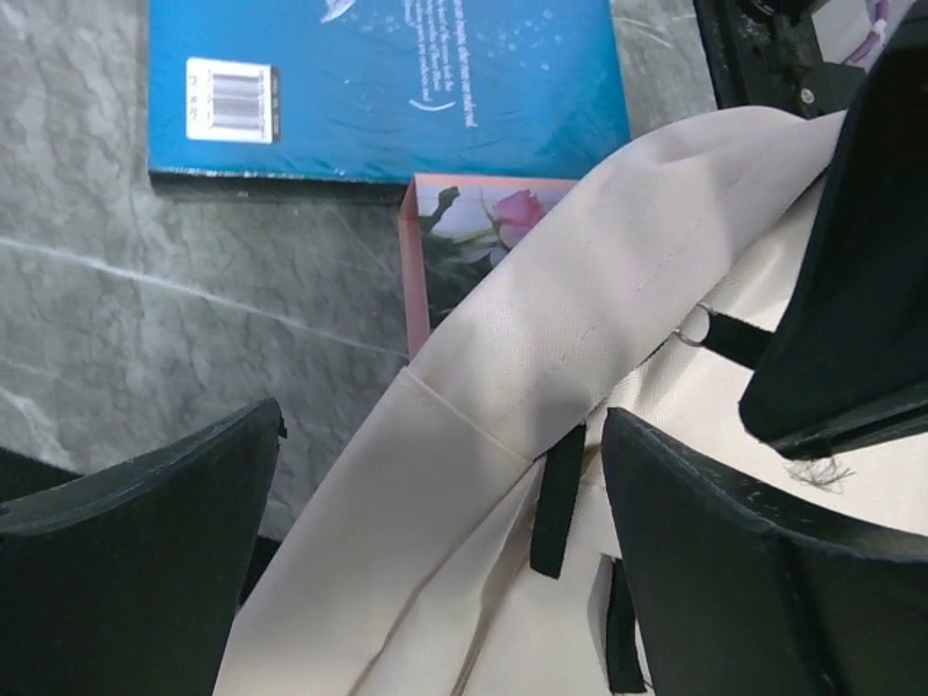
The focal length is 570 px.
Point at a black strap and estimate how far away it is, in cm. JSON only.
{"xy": [561, 474], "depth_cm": 16.1}
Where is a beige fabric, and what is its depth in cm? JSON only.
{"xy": [398, 590], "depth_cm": 16.3}
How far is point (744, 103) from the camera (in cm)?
33.5
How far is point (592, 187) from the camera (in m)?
0.166
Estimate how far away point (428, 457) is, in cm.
16.1
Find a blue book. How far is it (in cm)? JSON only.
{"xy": [326, 90], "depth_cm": 23.8}
